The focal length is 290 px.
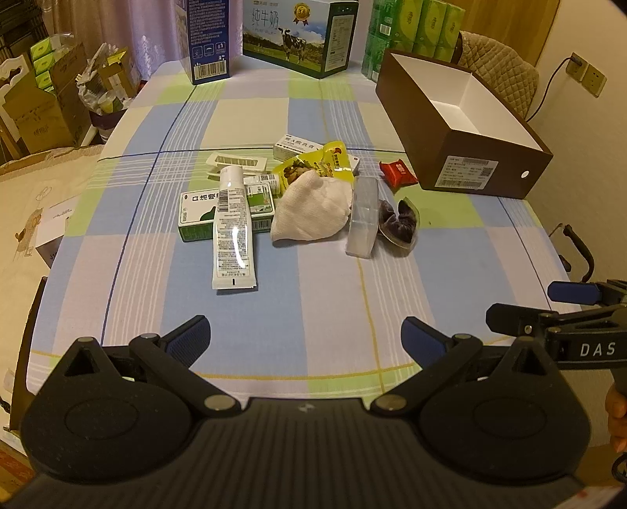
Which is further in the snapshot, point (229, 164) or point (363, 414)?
point (229, 164)

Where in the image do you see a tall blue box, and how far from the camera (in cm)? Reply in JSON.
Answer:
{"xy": [208, 39], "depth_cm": 48.6}

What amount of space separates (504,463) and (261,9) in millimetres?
833

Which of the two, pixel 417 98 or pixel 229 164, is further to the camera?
pixel 417 98

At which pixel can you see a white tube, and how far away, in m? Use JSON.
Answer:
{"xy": [232, 227], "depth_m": 0.311}

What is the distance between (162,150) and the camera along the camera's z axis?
0.431 meters

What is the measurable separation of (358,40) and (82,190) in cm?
96.8

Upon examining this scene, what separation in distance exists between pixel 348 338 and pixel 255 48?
0.754 meters

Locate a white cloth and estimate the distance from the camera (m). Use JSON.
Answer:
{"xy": [314, 209], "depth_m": 0.320}

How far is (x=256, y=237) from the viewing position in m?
0.347

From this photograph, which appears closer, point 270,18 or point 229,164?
point 229,164

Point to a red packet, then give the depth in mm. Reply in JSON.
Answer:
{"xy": [398, 172], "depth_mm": 409}

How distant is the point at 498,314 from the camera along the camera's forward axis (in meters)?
0.157

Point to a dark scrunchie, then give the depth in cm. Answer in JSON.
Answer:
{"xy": [398, 222], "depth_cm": 33.0}

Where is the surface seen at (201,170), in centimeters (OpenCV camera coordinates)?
(-15.8, -11.8, 40.7)

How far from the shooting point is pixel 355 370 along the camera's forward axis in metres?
0.267

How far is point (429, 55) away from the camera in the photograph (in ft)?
1.957

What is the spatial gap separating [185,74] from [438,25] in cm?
65.3

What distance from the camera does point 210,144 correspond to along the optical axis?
44.6cm

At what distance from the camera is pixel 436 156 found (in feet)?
1.235

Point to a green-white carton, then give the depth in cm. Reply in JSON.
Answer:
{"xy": [200, 219], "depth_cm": 31.7}

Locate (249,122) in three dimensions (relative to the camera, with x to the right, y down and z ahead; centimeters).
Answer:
(-10.4, -23.0, 48.7)

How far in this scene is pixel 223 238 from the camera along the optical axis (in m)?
0.305
